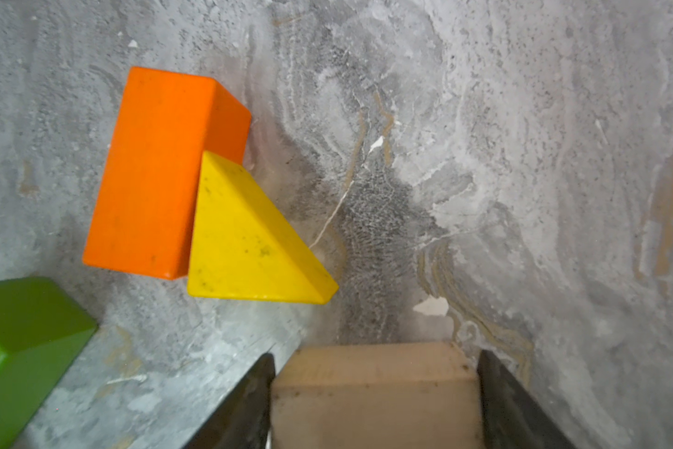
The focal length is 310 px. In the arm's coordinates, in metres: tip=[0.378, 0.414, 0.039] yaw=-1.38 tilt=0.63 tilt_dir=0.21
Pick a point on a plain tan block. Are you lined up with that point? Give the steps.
Plain tan block: pixel (374, 404)
Spot straight below the gripper: (380, 371)
Gap right in the image ≈ -0.001 m
Gap up in the image ≈ -0.002 m
Image right, in the arm's axes = (cos(yaw), sin(yaw)) = (cos(-1.38), sin(-1.38)) = (0.190, -0.982)
Image up, in the arm's axes = (-sin(yaw), cos(yaw)) = (0.982, 0.190)
Move = gap right * image right + gap up * image up = -0.001 * (0.190, -0.982) + (-0.002) * (0.982, 0.190) = (-0.002, 0.001) m
Goal = tip + move = (0.378, 0.414) + (-0.002, 0.001) = (0.376, 0.415) m
Length of the move = sqrt((-0.002)^2 + 0.001^2) = 0.002 m
Lined up (within 0.02 m)? 0.002 < 0.02, so yes
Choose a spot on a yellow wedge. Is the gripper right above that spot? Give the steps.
Yellow wedge: pixel (245, 238)
Spot straight below the gripper: (380, 371)
Gap right in the image ≈ -0.040 m
Gap up in the image ≈ 0.036 m
Image right, in the arm's axes = (cos(yaw), sin(yaw)) = (cos(-1.38), sin(-1.38)) = (0.190, -0.982)
Image up, in the arm's axes = (-sin(yaw), cos(yaw)) = (0.982, 0.190)
Move = gap right * image right + gap up * image up = -0.040 * (0.190, -0.982) + 0.036 * (0.982, 0.190) = (0.028, 0.046) m
Goal = tip + move = (0.378, 0.414) + (0.028, 0.046) = (0.406, 0.460) m
Length of the move = sqrt(0.028^2 + 0.046^2) = 0.054 m
Lined up (within 0.02 m)? 0.054 >= 0.02, so no
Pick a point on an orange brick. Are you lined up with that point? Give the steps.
Orange brick: pixel (155, 175)
Spot straight below the gripper: (380, 371)
Gap right in the image ≈ -0.069 m
Gap up in the image ≈ 0.054 m
Image right, in the arm's axes = (cos(yaw), sin(yaw)) = (cos(-1.38), sin(-1.38)) = (0.190, -0.982)
Image up, in the arm's axes = (-sin(yaw), cos(yaw)) = (0.982, 0.190)
Move = gap right * image right + gap up * image up = -0.069 * (0.190, -0.982) + 0.054 * (0.982, 0.190) = (0.040, 0.078) m
Goal = tip + move = (0.378, 0.414) + (0.040, 0.078) = (0.418, 0.492) m
Length of the move = sqrt(0.040^2 + 0.078^2) = 0.088 m
Lined up (within 0.02 m)? 0.088 >= 0.02, so no
